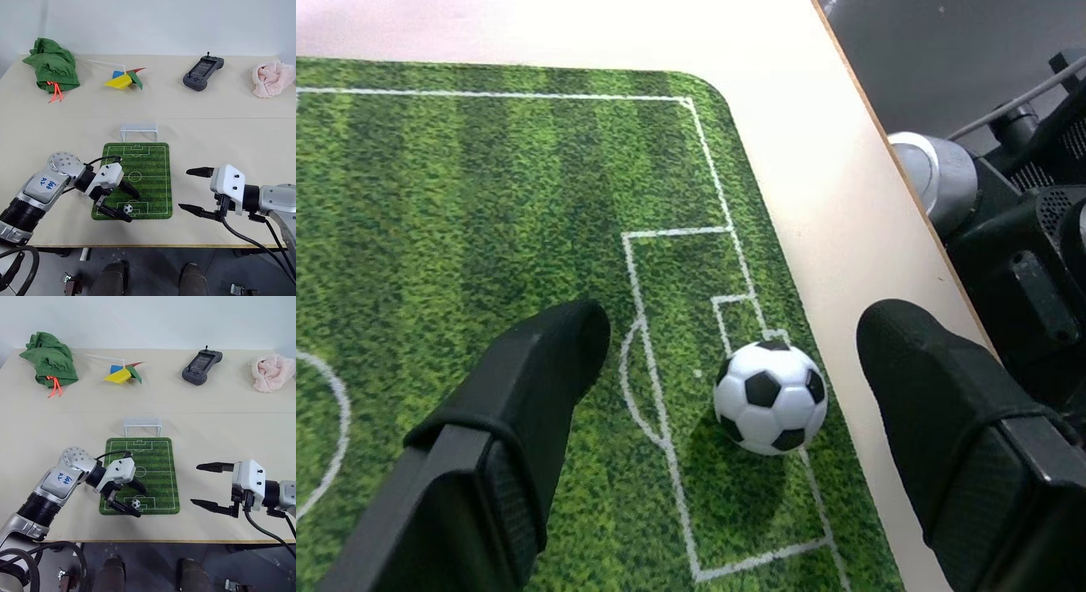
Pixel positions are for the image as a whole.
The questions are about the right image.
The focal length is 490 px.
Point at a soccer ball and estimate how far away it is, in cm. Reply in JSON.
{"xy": [771, 395], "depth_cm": 8.6}
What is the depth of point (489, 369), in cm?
7.5
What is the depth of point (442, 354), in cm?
9.9
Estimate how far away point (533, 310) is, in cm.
10.7
